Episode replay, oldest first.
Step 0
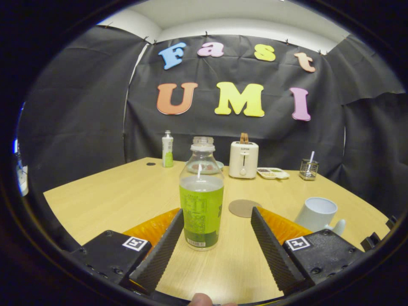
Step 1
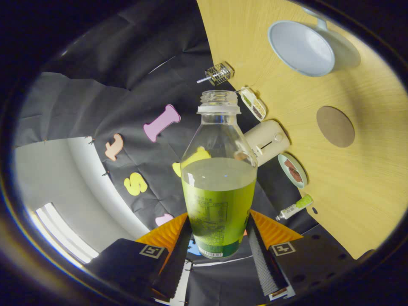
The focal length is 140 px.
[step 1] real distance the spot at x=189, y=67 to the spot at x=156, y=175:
919 millimetres
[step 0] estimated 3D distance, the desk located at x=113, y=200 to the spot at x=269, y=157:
888 millimetres
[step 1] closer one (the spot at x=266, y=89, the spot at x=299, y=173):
the spot at x=266, y=89
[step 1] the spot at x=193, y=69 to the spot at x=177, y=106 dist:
317 millimetres
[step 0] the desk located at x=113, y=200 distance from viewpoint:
291 millimetres
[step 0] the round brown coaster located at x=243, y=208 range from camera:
323 millimetres
